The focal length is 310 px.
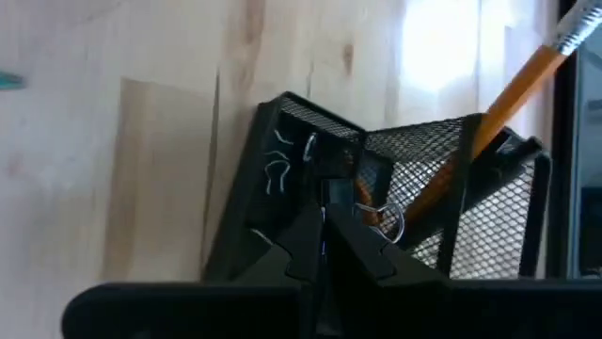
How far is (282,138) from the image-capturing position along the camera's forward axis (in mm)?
177

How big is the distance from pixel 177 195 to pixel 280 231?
6.0 centimetres

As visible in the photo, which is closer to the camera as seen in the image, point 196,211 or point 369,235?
point 369,235

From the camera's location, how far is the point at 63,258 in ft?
0.435

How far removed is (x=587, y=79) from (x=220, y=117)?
0.397 metres

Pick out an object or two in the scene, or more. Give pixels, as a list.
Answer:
- small black clip (385, 223)

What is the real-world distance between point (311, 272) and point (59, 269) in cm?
12.9

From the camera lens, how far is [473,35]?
0.268 meters

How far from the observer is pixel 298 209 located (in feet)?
0.600

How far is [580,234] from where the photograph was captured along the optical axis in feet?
1.071

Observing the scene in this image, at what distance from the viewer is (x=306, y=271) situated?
0.062 m

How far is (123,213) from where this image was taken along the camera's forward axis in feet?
0.470

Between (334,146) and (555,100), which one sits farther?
(555,100)

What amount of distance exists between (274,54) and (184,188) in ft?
0.300

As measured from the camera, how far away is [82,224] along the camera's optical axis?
136mm

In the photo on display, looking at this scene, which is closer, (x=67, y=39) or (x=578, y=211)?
(x=67, y=39)

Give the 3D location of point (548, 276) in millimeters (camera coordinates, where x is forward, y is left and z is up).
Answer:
(329, -269, -115)

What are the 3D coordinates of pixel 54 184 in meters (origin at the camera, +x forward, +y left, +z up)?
(0.131, 0.106, -0.006)
